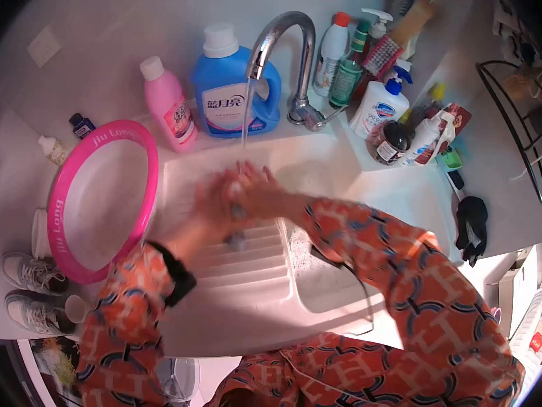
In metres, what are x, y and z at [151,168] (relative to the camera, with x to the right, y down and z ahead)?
(-0.207, -0.062, 0.316)

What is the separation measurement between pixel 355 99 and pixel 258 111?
0.241 metres

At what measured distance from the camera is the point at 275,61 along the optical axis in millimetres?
408

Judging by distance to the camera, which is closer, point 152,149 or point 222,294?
point 152,149

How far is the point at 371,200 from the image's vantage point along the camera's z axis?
20.34 inches

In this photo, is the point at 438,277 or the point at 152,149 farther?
the point at 152,149

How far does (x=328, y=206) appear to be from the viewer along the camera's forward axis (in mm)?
286

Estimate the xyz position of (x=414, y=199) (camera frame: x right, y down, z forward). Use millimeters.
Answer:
(394, -12, 473)

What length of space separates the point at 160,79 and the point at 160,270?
0.317m

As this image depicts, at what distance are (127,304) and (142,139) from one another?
308 mm

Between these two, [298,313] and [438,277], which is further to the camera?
[298,313]

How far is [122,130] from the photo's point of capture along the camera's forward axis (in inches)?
13.92

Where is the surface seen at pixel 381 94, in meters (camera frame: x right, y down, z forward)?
(0.216, -0.215, 0.324)

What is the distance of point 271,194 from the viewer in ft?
1.261

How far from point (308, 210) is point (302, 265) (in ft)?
0.794

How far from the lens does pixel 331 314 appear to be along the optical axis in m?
0.347

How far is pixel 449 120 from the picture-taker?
297mm

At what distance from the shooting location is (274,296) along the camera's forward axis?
363mm

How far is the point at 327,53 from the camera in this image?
1.177ft

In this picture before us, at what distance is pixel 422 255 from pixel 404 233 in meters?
0.037

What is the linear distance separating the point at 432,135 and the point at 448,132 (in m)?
0.085
